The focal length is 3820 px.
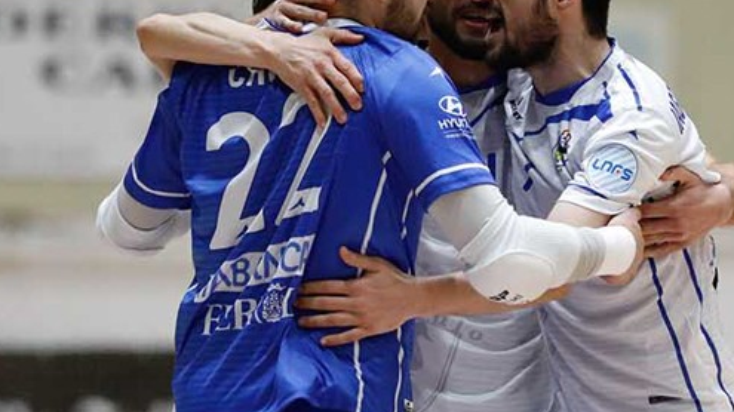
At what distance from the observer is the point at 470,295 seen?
7.36 meters

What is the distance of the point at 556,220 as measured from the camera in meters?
7.48

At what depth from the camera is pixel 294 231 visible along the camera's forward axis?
22.9 ft

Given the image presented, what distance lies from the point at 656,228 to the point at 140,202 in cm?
109

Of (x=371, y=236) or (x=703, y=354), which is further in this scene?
(x=703, y=354)

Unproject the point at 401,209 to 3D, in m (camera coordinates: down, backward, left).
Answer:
(0.01, -7.22, -0.06)

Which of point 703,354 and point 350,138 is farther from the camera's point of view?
point 703,354

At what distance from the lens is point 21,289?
64.4ft

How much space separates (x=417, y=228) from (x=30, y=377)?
12454 millimetres

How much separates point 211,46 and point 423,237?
145 centimetres

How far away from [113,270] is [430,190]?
42.3 feet

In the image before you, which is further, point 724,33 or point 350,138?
point 724,33

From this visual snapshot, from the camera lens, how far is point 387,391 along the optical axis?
23.4 ft

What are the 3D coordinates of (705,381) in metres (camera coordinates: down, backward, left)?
(0.39, -8.42, -0.75)

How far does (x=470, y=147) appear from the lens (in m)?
7.00

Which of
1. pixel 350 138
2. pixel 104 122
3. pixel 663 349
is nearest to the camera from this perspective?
pixel 350 138

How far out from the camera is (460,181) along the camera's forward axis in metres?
6.88

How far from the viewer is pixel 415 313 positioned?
718 centimetres

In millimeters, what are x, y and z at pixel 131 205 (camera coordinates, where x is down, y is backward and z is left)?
(-1, -7812, 481)

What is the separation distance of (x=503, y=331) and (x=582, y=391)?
0.33 meters

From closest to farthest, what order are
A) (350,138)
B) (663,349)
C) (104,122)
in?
1. (350,138)
2. (663,349)
3. (104,122)

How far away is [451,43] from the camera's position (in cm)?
869

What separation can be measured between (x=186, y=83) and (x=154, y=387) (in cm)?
1246
